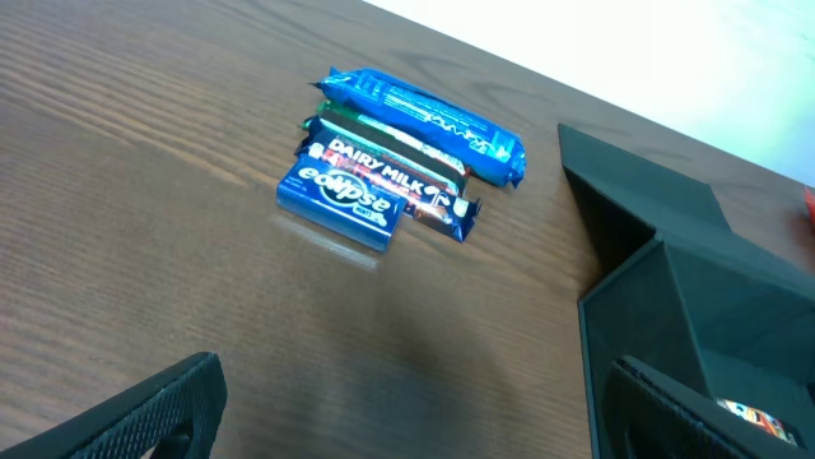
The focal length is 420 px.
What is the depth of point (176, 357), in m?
0.198
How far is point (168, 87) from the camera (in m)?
0.309
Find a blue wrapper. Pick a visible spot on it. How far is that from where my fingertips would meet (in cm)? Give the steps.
Where the fingertips would meet: pixel (406, 375), depth ≈ 9.5 cm
Blue wrapper: pixel (377, 94), depth ≈ 32.5 cm
Ahead = object depth - fingertip depth = 32.5 - 9.5 = 23.0 cm
Right of the fingertips ≈ -2.5 cm
Down from the fingertips ≈ -13.9 cm
Straight-line distance = sqrt(ahead^2 + right^2 + down^2) = sqrt(23.0^2 + (-2.5)^2 + (-13.9)^2) = 27.0 cm
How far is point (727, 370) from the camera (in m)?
0.305
